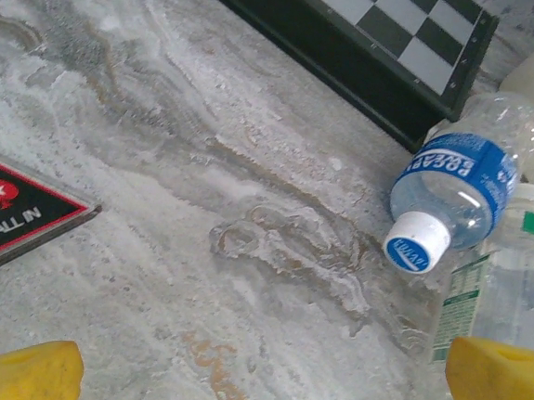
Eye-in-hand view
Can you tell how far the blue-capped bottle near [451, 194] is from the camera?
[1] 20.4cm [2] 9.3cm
[1]
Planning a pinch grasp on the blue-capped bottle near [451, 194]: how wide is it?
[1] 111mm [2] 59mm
[2]
